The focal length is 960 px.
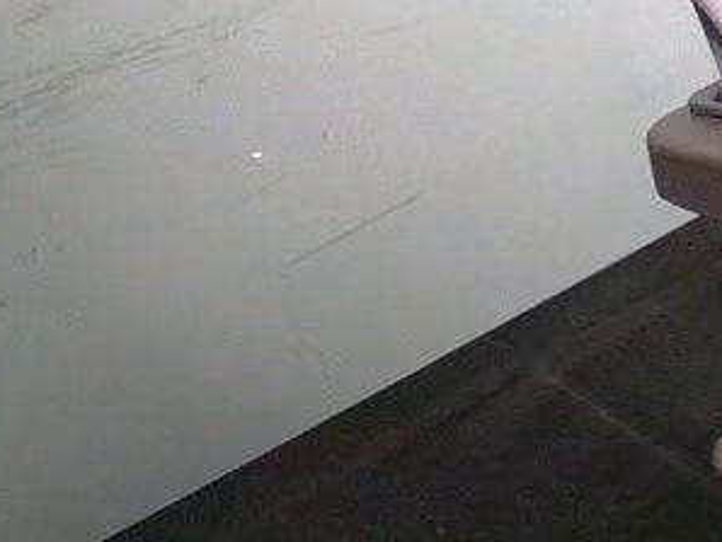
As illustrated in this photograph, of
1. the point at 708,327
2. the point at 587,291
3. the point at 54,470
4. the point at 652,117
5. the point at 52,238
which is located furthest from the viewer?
the point at 652,117

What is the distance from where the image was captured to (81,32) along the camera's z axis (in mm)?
626

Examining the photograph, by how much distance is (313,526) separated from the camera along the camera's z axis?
1.271 feet

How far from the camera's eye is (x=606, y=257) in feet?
2.810

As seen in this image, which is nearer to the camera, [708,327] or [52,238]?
[708,327]

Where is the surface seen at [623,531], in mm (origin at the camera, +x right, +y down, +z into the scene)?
(90, 90, 337)

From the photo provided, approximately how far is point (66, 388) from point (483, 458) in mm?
403

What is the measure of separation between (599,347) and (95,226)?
1.250 feet

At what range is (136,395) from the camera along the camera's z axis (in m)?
0.718

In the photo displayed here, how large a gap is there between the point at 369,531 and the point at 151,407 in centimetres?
38.5

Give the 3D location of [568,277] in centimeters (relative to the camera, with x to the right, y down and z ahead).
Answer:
(17.8, 0.6, 84.7)

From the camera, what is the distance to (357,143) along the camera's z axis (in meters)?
0.731

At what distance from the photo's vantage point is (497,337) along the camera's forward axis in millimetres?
465

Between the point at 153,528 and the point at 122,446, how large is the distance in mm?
325

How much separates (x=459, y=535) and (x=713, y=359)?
0.135m

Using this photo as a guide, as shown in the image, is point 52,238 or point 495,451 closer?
point 495,451

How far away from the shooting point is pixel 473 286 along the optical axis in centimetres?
81.3

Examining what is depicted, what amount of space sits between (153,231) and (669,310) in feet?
1.251

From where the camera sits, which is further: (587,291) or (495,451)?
(587,291)

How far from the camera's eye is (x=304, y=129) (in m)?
0.710

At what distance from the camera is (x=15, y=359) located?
672 mm

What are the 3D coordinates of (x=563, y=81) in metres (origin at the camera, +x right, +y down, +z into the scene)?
(0.162, -0.154, 0.788)

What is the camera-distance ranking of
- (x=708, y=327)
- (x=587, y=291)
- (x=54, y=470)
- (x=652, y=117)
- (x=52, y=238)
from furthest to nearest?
(x=652, y=117) > (x=54, y=470) > (x=52, y=238) > (x=587, y=291) > (x=708, y=327)
